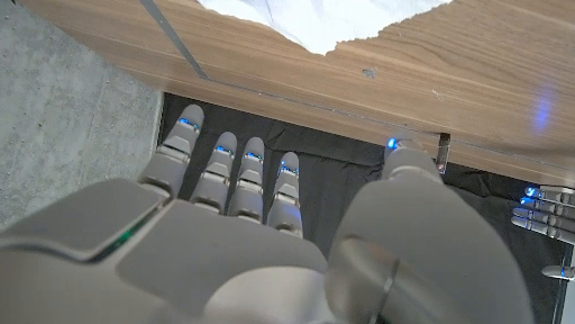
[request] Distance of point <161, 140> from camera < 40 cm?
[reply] No.
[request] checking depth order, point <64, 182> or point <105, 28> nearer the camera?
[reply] Point <105, 28>.
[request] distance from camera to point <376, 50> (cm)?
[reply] About 26.0 cm.
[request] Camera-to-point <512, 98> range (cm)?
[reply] About 29.2 cm.
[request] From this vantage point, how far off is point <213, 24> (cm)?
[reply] About 28.7 cm.
